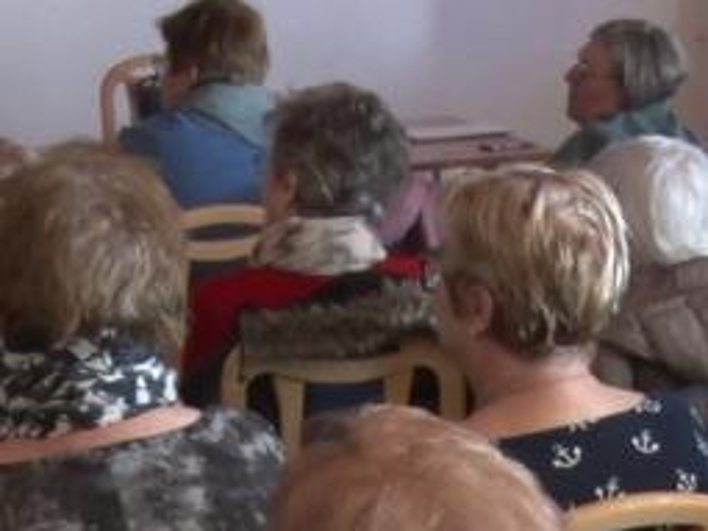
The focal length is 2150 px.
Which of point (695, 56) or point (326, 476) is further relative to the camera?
point (695, 56)

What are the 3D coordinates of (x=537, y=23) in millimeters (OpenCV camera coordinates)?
(628, -827, 7335)

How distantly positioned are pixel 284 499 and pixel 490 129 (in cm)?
476

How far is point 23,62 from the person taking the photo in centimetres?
678

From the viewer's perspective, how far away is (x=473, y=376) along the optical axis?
2575 mm

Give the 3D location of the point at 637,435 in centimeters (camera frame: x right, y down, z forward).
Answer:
(32, 19, 242)

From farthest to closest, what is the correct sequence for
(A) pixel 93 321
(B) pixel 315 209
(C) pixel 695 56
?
(C) pixel 695 56, (B) pixel 315 209, (A) pixel 93 321

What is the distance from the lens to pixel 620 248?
8.30 ft

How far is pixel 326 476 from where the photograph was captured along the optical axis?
1.54 metres

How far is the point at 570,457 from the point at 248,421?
410 millimetres

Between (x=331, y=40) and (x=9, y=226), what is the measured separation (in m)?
4.89

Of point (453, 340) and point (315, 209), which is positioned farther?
point (315, 209)

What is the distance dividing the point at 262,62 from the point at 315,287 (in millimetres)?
1739

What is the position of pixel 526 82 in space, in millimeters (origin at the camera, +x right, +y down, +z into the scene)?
(591, -629, 7351)

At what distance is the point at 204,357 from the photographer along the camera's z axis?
307 cm

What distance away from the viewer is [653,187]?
3054 millimetres

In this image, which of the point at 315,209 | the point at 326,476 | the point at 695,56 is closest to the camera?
the point at 326,476

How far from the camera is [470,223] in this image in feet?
8.26

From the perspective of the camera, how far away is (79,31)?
6.82 metres

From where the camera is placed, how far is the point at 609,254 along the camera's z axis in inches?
98.9

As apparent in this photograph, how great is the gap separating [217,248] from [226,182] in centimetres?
72

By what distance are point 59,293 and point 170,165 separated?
2.42 metres
